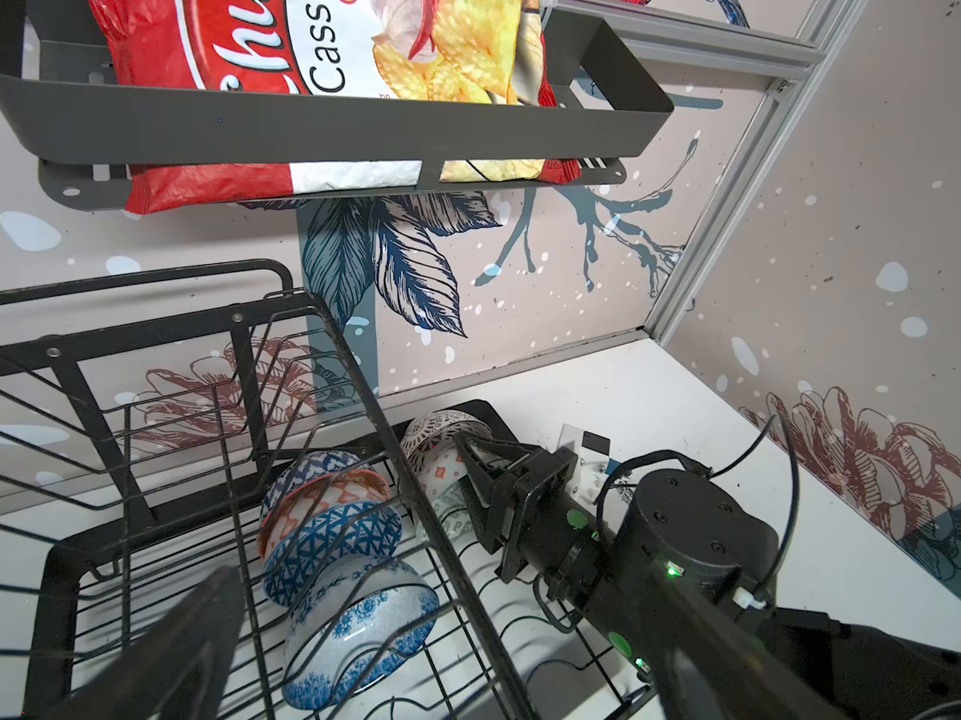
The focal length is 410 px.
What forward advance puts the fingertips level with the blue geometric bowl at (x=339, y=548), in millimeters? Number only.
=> 149
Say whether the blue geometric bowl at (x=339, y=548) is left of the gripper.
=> yes
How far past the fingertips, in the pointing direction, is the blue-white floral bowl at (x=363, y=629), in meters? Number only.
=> 0.106
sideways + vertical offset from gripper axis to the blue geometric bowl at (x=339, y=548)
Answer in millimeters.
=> left by 72, then down by 172
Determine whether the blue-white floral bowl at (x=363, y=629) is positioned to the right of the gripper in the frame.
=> no
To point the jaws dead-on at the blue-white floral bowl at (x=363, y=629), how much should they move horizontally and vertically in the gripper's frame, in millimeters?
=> left by 49, then down by 193
